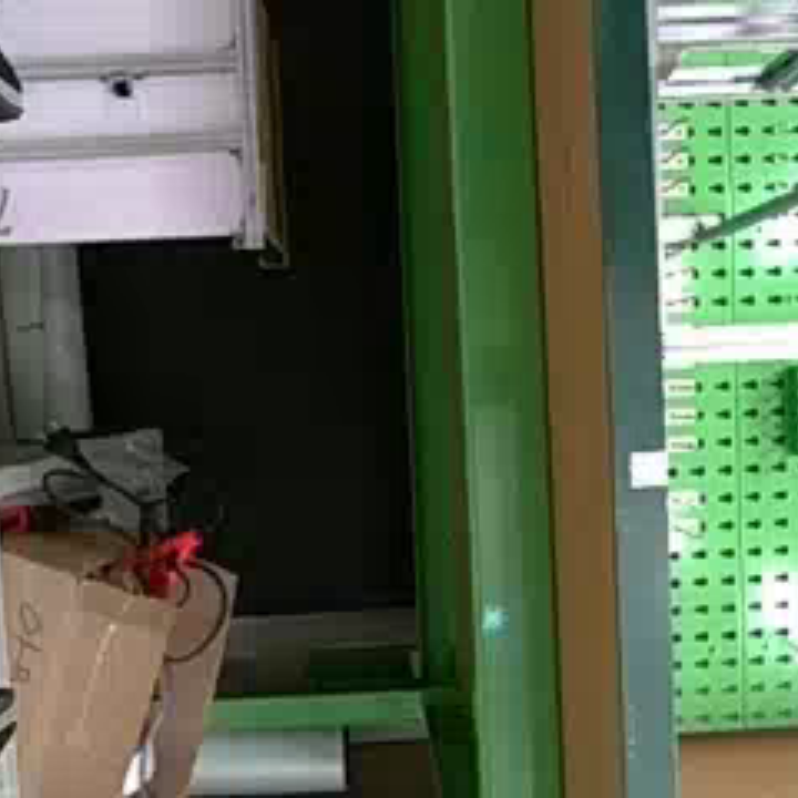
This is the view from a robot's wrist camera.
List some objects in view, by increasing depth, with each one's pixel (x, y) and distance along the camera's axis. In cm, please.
cardboard box: [88, 656], 70.0 cm
red clamp: [157, 570], 77.6 cm

